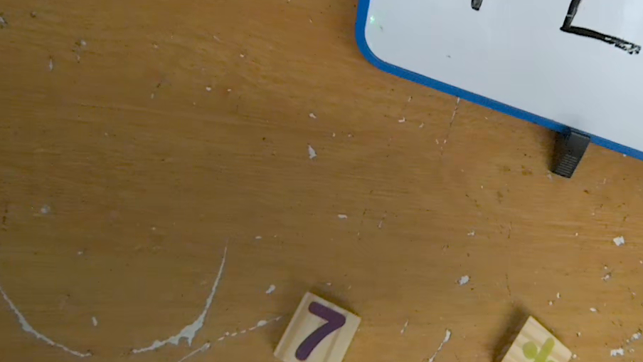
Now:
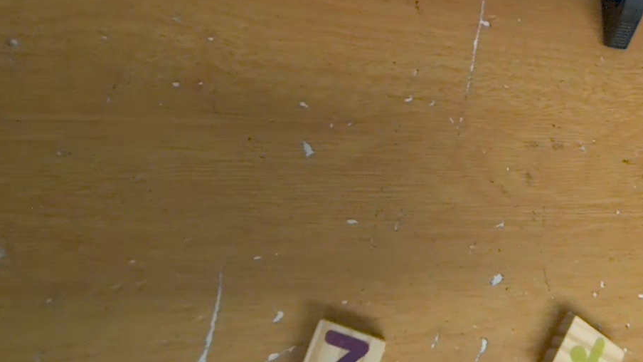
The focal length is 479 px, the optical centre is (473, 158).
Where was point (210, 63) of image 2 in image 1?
[238, 75]
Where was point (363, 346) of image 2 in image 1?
[341, 319]
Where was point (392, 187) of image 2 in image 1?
[380, 191]
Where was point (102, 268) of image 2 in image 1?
[128, 230]
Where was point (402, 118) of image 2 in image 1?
[393, 135]
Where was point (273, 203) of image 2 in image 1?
[277, 193]
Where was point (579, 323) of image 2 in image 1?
[532, 322]
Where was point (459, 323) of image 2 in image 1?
[427, 314]
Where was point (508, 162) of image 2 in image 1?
[482, 181]
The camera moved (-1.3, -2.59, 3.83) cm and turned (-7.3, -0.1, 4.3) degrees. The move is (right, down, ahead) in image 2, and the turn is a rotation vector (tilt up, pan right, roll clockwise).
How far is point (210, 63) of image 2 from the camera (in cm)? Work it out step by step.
In image 1: (238, 75)
Lens distortion: small
With the camera's turn undone = (238, 75) rotated by (7.3, 0.1, -4.3) degrees = (224, 29)
Disparity in y = 29 - 63 = -34 px
Pixels from centre = 29 - 158 = -129 px
Depth = (focal length * move down - pixels from centre * move ahead) / disparity = (479 * (-2.59) - (-129) * 3.83) / (-34) = (-1240.61 - (-494.07)) / (-34) = -746.54 / (-34) = 22.0 cm
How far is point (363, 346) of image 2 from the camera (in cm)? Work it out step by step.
In image 1: (341, 319)
Lens distortion: small, but non-square pixels can throw off triangulation
Depth by eye ≈ 19.8 cm
